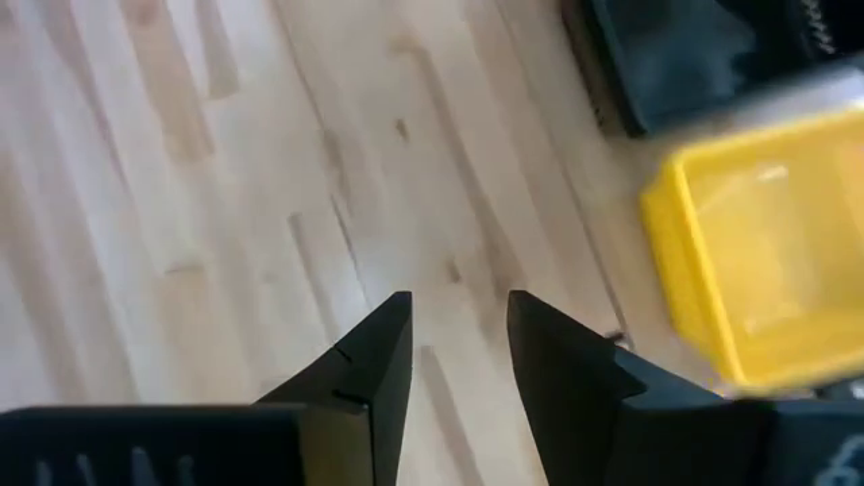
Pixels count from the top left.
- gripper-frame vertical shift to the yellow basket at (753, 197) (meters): down: 0.049
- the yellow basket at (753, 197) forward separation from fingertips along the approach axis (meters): 0.306
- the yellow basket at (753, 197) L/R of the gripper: right
